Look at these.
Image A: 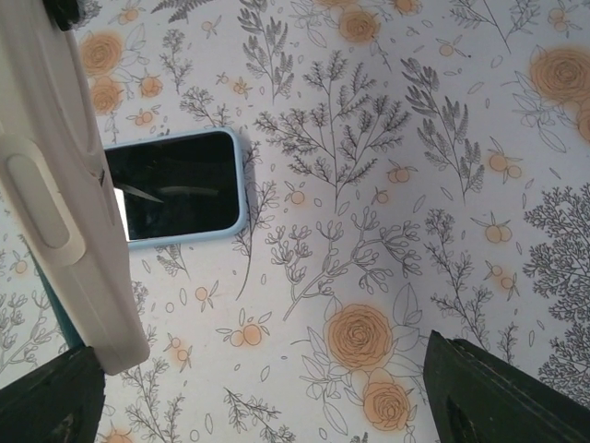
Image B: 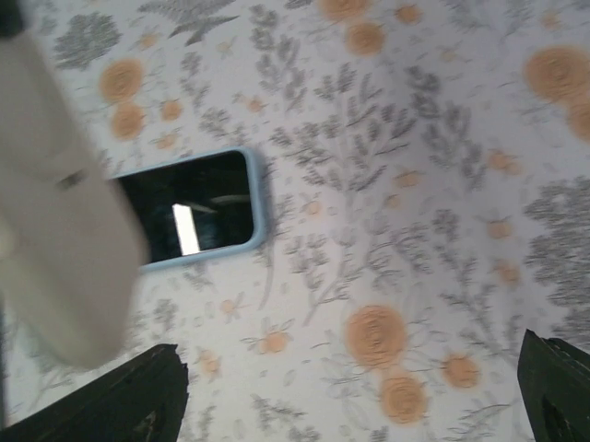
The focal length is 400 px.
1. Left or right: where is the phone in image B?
left
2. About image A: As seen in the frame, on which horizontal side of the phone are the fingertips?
right
